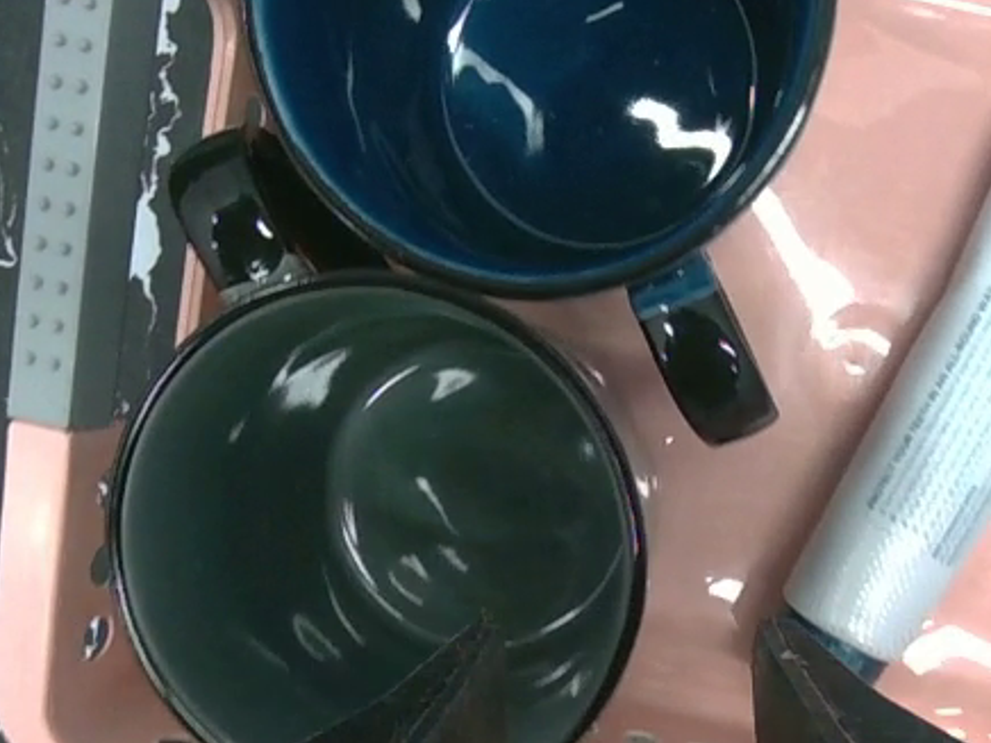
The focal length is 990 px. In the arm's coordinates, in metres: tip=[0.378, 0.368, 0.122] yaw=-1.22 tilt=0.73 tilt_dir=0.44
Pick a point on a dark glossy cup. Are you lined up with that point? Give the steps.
Dark glossy cup: pixel (376, 491)
Where the gripper would land if lowered vertically: (596, 612)
Gap right in the image ≈ -0.048 m
Gap up in the image ≈ 0.013 m
Image right, in the arm's axes = (cos(yaw), sin(yaw)) = (cos(-1.22), sin(-1.22)) = (0.344, -0.939)
Image up, in the arm's axes = (-sin(yaw), cos(yaw)) = (0.939, 0.344)
Move = gap right × image right + gap up × image up = -0.048 × (0.344, -0.939) + 0.013 × (0.939, 0.344) = (-0.004, 0.050) m
Target = tip + move = (0.378, 0.368) + (-0.004, 0.050) = (0.374, 0.418) m
Length of the move = √((-0.004)² + 0.050²) = 0.050 m
Lined up (within 0.02 m)? 0.050 ≥ 0.02, so no
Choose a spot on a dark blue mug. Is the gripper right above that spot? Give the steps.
Dark blue mug: pixel (537, 105)
Where the gripper would land if lowered vertically: (596, 612)
Gap right in the image ≈ -0.022 m
Gap up in the image ≈ 0.097 m
Image right, in the arm's axes = (cos(yaw), sin(yaw)) = (cos(-1.22), sin(-1.22)) = (0.344, -0.939)
Image up, in the arm's axes = (-sin(yaw), cos(yaw)) = (0.939, 0.344)
Move = gap right × image right + gap up × image up = -0.022 × (0.344, -0.939) + 0.097 × (0.939, 0.344) = (0.084, 0.054) m
Target = tip + move = (0.378, 0.368) + (0.084, 0.054) = (0.462, 0.422) m
Length of the move = √(0.084² + 0.054²) = 0.100 m
Lined up (within 0.02 m)? 0.100 ≥ 0.02, so no
